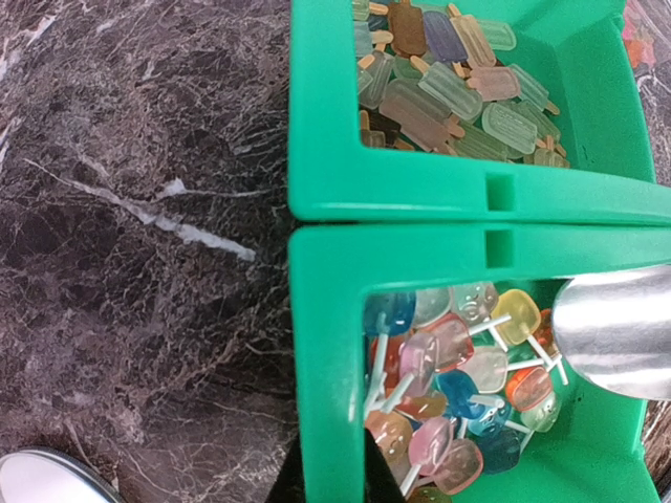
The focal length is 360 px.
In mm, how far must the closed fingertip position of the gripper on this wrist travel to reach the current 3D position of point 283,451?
55

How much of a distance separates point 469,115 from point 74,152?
0.17 meters

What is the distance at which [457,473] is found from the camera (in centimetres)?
12.1

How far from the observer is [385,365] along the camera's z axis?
0.12m

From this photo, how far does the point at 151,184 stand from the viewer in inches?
5.06

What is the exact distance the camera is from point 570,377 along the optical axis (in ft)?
0.48

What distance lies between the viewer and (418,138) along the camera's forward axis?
12.8cm

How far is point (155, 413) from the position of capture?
0.13 metres

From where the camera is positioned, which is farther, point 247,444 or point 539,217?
point 247,444

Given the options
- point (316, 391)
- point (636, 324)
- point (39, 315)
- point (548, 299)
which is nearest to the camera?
point (316, 391)

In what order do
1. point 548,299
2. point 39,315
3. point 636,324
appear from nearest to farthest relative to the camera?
point 636,324
point 39,315
point 548,299

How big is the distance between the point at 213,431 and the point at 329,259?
115 millimetres

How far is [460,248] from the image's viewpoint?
2.23 inches

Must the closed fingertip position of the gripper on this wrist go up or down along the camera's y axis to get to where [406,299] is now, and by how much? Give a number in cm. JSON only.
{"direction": "up", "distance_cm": 3.8}

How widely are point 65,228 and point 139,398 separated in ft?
0.25

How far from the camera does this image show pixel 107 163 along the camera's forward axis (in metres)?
0.12

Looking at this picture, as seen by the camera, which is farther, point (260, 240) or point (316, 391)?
point (260, 240)

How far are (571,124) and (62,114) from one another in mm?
248

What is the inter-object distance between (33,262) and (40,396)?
0.198 ft

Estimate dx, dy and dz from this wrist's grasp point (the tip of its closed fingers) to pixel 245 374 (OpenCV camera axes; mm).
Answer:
(-34, -7, 41)

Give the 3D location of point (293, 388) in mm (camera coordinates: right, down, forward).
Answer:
(-13, 54, 136)

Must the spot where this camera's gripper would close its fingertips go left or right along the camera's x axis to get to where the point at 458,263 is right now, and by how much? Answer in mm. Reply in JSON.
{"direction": "right", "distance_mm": 19}

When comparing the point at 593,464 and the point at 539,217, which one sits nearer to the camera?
the point at 539,217

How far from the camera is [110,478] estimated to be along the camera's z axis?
0.12 metres

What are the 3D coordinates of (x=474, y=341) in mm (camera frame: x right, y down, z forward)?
(60, 36, 136)

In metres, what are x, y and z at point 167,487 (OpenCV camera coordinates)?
(-0.071, 0.104, 0.125)

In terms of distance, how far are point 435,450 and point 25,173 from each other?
0.678 feet
